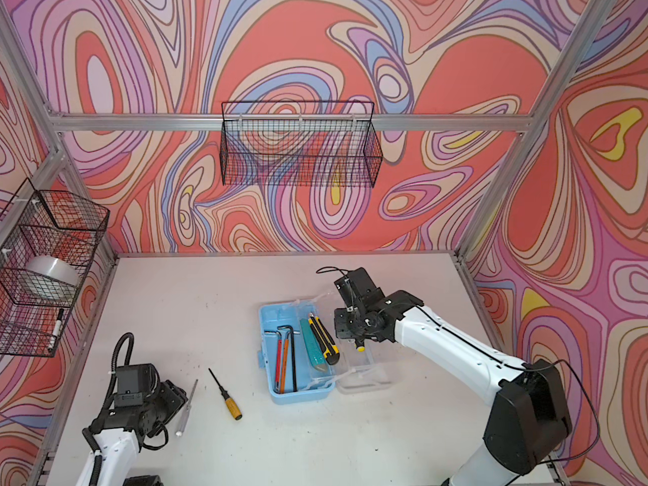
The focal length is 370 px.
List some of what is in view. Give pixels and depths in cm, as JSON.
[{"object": "yellow black utility knife", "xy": [331, 350], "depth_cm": 90.0}, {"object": "blue plastic toolbox", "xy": [298, 358], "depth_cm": 99.5}, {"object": "black hex key", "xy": [294, 360], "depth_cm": 97.6}, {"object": "red handled hex key", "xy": [278, 350], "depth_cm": 100.9}]
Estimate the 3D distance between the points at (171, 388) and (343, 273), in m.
0.44
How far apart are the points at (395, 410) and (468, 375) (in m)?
0.44
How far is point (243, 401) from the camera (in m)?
0.91
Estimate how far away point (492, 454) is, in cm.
50.3
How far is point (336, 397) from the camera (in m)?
0.92
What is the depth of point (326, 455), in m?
0.82
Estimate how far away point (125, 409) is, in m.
0.65
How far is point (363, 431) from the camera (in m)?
0.87
